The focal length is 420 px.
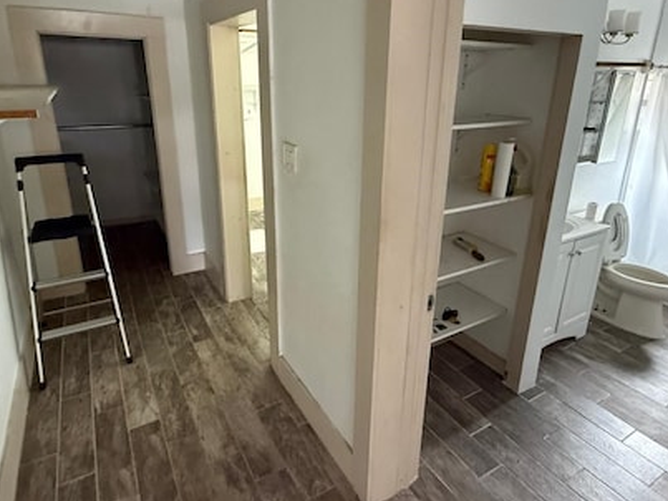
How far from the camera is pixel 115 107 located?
419cm

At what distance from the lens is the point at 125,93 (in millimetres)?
4189

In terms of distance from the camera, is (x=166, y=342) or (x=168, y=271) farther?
(x=168, y=271)

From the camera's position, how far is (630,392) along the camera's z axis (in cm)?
239

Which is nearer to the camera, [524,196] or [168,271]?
[524,196]

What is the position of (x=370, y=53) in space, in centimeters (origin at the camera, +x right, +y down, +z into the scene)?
(10, -55, 113)

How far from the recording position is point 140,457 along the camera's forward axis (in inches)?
75.2

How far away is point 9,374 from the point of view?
204 centimetres

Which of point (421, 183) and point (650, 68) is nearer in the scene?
point (421, 183)

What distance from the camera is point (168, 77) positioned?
9.53 ft

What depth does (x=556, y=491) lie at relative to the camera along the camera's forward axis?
1.82 metres

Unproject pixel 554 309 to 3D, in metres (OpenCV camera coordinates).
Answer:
(1.30, 0.33, 2.54)

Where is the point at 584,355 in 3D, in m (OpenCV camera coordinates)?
(1.53, 0.62, 2.66)

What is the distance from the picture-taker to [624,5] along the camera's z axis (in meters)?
2.81

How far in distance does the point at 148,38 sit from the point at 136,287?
1814 millimetres

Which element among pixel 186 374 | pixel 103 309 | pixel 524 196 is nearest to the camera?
pixel 524 196

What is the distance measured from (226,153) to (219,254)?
77 cm

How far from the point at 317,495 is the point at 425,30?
1.72 m

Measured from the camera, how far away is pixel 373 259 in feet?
4.36

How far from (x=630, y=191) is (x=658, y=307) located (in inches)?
48.1

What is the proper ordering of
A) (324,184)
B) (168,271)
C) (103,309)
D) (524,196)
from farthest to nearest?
(168,271) → (103,309) → (524,196) → (324,184)

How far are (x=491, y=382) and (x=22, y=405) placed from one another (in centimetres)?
239

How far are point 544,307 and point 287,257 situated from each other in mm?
1342
